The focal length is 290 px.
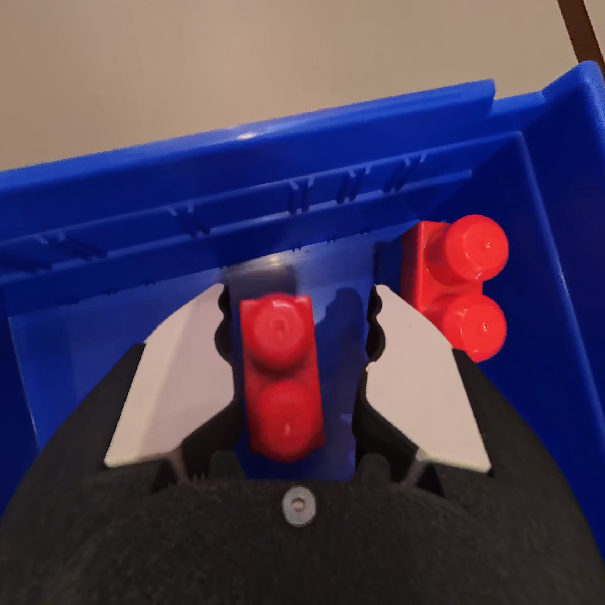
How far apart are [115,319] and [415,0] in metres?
0.29

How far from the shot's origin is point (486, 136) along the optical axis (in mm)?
114

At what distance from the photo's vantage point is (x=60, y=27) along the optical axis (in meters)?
0.18

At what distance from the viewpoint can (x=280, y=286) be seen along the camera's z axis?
181 mm

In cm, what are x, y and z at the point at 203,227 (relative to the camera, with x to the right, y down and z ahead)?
(-4.3, -3.2, 12.5)

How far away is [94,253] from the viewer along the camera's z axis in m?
0.12

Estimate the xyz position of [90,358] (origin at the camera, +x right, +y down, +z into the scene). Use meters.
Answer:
(-0.126, 0.034, 0.169)

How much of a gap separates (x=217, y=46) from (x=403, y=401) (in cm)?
23.9

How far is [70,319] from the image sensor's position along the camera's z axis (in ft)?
0.56

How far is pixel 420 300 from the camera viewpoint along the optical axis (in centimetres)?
12.7

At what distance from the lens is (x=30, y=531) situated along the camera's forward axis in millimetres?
48

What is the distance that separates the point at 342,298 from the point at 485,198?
0.09m

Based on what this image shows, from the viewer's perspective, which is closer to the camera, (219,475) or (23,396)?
(219,475)

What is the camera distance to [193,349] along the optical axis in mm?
87

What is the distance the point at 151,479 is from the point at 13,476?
0.16m

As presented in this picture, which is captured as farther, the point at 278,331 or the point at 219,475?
the point at 278,331

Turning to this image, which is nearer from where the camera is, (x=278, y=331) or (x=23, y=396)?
(x=278, y=331)

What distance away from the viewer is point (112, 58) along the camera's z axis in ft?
0.60

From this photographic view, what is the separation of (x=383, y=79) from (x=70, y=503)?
0.842 feet

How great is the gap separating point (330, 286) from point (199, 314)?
3.86 inches

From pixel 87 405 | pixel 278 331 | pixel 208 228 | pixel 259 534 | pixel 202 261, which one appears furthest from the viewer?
pixel 202 261

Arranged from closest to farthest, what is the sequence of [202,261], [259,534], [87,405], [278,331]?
[259,534] < [87,405] < [278,331] < [202,261]

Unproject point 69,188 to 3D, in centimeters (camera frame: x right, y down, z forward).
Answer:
(-6.7, -3.3, 8.3)
